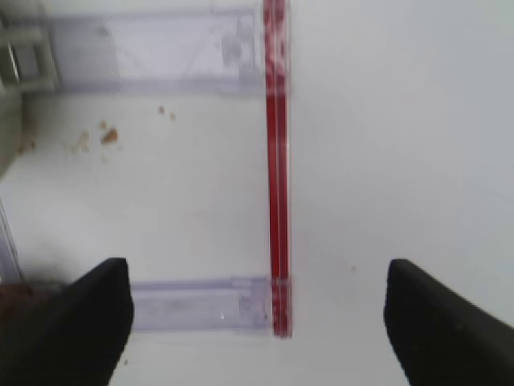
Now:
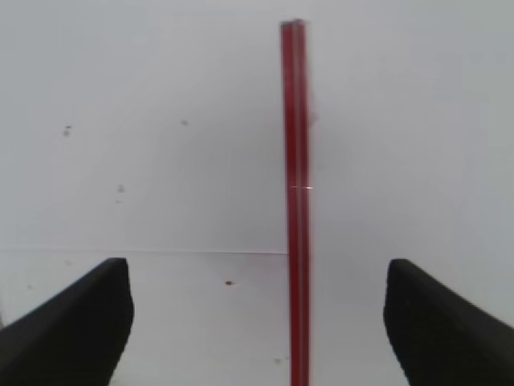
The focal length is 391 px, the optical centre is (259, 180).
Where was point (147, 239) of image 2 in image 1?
out of view
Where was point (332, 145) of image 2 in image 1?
out of view
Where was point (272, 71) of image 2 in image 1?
out of view
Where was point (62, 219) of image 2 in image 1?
out of view
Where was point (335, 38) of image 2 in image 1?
out of view
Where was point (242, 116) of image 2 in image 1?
out of view
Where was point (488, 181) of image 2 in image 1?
out of view
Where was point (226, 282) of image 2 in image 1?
out of view
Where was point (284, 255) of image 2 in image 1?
out of view
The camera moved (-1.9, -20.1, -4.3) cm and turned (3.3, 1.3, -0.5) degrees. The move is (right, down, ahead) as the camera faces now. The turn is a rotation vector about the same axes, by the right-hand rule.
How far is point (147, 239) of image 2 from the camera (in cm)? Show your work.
Match in image 1: out of view, so can't triangulate
Estimated depth ≈ 19.7 cm
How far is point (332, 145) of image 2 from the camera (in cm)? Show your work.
Match in image 1: out of view, so can't triangulate
Estimated depth ≈ 18.2 cm
